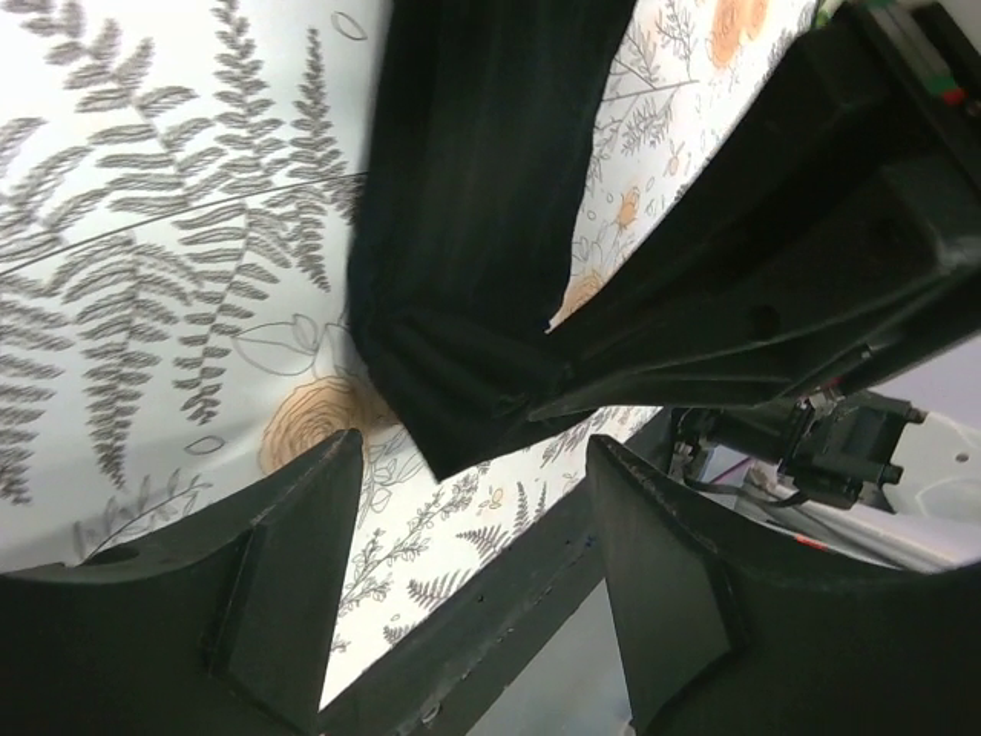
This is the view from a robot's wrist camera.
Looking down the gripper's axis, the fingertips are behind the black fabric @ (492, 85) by 87mm.
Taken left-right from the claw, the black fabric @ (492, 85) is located 5mm to the right.
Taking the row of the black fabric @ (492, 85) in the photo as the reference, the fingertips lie below it.
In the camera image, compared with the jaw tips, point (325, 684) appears lower.
